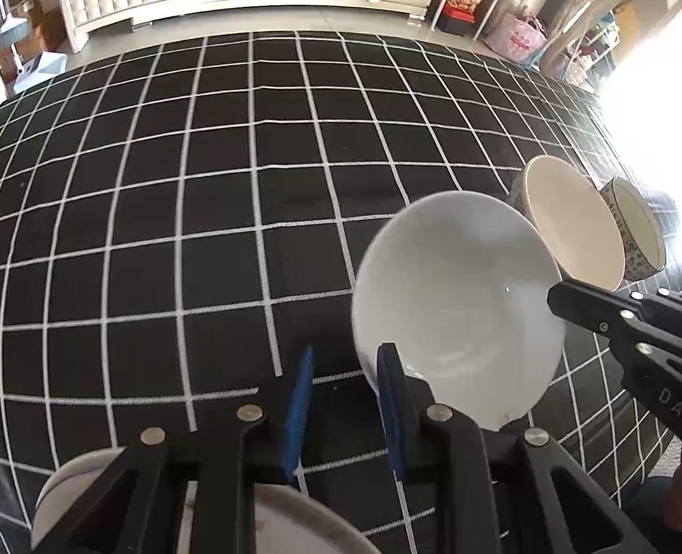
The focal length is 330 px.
* **the surface at (409, 147)/the surface at (254, 6) farther from lens:** the surface at (254, 6)
* **far object the surface at (157, 183) vs the surface at (281, 90):** the surface at (281, 90)
* **the surface at (254, 6) ↔ the surface at (368, 518) distance:** 161 cm
* **Euclidean distance the surface at (386, 457) to the surface at (281, 90):** 28 cm
* **estimated depth of the surface at (368, 518):** 14 cm
* **3D dist the surface at (260, 458) to the surface at (409, 147):** 24 cm
* **the surface at (386, 457) distance from lens:** 16 cm
* **the surface at (260, 458) depth from viewpoint:** 7 cm
